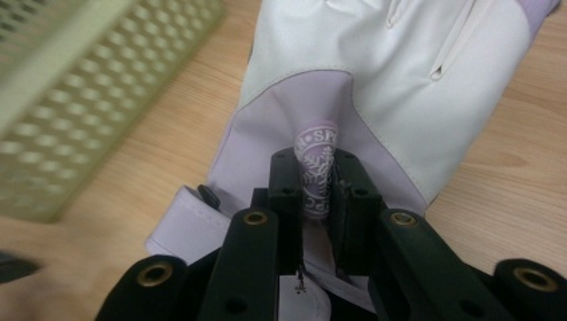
From where the picture was taken, point <71, 170> is about 0.23 meters away.
Point <142, 47> is at a depth of 0.24 meters.
Point <141, 38> lies at roughly 0.24 meters from the camera.
As the crow flies, point <334, 36> to point <349, 213> is 0.06 meters.
In camera coordinates, point <349, 213> has a depth of 0.08 meters.
Ranking point <454, 162> and point <334, 36> by depth, the farther comes out as point <454, 162>.
The actual distance between point <454, 162> and point <377, 47> is close to 0.06 meters.
